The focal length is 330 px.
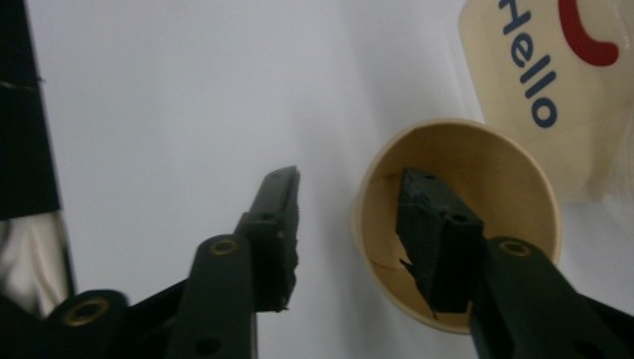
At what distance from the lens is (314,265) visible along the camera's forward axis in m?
0.19

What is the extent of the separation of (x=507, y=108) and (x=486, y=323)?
0.485 feet

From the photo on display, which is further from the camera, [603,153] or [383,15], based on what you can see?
[383,15]

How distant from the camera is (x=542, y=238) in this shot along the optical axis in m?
0.12

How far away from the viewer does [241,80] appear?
0.651 ft

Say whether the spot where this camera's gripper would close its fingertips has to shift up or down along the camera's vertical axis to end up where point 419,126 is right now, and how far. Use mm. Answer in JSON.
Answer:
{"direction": "up", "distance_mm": 22}

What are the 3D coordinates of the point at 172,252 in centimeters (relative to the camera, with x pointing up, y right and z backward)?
(-4.2, -8.2, -18.4)

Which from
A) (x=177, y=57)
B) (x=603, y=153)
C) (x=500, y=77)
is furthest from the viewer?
(x=177, y=57)

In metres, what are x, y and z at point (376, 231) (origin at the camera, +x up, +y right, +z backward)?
(-0.030, 0.034, -0.188)

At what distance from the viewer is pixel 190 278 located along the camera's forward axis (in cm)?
6.0

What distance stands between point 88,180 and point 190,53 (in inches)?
3.78

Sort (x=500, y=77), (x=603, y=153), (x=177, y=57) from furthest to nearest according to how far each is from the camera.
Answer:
(x=177, y=57), (x=500, y=77), (x=603, y=153)

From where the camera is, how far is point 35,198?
0.19 metres

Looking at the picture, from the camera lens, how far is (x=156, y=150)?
191mm

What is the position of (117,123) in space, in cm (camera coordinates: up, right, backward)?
(3.3, -11.8, -19.2)

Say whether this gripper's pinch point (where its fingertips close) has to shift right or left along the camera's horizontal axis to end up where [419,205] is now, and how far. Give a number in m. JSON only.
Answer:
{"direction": "right", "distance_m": 0.019}

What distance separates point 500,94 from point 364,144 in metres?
0.08

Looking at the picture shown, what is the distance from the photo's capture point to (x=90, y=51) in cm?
19.6

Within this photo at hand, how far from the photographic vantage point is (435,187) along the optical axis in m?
0.09

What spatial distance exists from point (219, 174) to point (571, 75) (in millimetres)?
178

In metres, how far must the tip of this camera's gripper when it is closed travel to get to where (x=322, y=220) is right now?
0.08

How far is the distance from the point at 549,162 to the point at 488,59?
68 millimetres

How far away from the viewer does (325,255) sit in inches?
7.40

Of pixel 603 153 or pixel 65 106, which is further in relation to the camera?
pixel 65 106

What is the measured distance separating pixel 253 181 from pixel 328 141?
5.1 cm

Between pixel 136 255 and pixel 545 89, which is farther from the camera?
pixel 136 255

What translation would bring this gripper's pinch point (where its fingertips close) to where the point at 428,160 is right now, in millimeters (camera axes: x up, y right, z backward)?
(15, 41, -32)
